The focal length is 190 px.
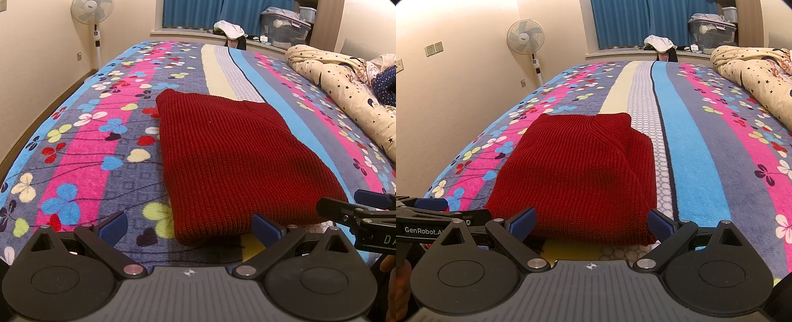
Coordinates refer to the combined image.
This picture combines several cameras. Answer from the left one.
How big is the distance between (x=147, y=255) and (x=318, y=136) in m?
0.543

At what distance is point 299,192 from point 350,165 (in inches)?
13.75

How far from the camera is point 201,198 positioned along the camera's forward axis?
20.1 centimetres

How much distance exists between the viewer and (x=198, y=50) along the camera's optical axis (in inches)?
45.23

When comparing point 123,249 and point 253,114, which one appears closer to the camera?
point 123,249

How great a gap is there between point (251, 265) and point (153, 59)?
100.5 cm

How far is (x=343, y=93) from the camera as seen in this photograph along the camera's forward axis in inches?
29.94

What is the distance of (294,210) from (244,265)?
0.170 meters

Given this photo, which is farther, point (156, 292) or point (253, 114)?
point (253, 114)

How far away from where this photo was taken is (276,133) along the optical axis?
281mm

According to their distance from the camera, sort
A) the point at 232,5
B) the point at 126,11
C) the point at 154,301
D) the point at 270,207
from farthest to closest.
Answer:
the point at 232,5, the point at 126,11, the point at 270,207, the point at 154,301

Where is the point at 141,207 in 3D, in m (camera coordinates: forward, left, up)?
(0.254, 0.080, -0.065)

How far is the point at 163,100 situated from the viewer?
0.366 meters

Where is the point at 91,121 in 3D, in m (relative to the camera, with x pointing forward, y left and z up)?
(0.395, 0.248, 0.095)

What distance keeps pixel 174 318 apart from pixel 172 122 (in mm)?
282

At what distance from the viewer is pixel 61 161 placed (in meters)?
0.293

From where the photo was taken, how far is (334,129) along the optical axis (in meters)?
0.562

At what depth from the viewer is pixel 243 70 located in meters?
0.887

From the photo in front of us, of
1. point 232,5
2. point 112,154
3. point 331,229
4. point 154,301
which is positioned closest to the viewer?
point 154,301

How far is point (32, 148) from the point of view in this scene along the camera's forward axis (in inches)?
12.13

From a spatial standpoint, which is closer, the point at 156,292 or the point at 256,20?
the point at 156,292

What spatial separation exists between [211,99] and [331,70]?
106.0 centimetres

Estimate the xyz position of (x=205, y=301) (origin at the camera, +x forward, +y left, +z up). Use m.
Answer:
(0.043, -0.002, -0.039)
